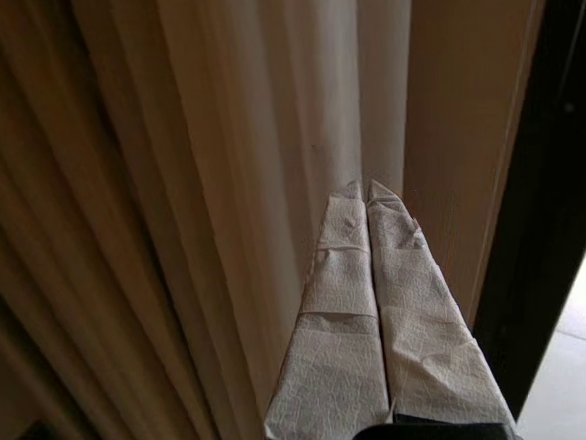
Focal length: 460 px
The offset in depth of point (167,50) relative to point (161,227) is -0.181m.
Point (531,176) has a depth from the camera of 0.524m.
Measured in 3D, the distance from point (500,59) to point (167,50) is 0.272m.
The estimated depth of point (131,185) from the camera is 0.499m.
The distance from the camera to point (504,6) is 0.363m.
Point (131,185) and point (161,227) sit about 0.059m from each other.
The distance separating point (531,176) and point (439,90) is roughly 0.187m.
